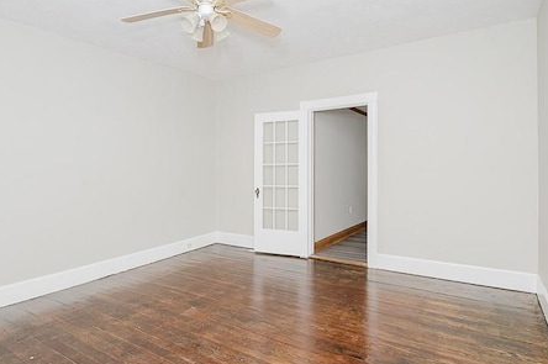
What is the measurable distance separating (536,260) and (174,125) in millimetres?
4776

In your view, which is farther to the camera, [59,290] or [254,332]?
[59,290]

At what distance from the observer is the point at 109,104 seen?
4334 mm

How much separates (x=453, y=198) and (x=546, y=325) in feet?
5.16

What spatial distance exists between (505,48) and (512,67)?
0.70 ft

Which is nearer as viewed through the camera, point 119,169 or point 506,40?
point 506,40

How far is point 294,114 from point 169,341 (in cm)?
361

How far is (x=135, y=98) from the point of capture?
4658mm

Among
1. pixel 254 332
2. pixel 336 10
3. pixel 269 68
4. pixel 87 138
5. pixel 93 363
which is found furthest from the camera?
pixel 269 68

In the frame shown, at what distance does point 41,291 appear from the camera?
141 inches

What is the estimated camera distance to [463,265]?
3926 mm

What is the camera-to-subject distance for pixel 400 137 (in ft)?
14.3

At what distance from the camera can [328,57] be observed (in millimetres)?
4798

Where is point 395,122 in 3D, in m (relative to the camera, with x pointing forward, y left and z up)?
(4.39, -1.50, 0.72)

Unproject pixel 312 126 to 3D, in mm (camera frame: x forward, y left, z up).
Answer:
(5213, -568, 807)

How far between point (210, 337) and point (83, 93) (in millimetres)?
3133

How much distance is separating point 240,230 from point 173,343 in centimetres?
325

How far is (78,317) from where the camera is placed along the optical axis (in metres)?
3.02

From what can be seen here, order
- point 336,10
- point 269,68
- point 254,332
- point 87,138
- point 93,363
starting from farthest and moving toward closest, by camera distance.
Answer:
point 269,68 → point 87,138 → point 336,10 → point 254,332 → point 93,363

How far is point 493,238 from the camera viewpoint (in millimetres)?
3777

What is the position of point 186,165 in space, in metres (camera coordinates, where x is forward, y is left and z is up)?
(5.47, 1.36, 0.24)

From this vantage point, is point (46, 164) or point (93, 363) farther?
point (46, 164)

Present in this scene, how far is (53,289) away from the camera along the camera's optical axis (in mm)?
3675
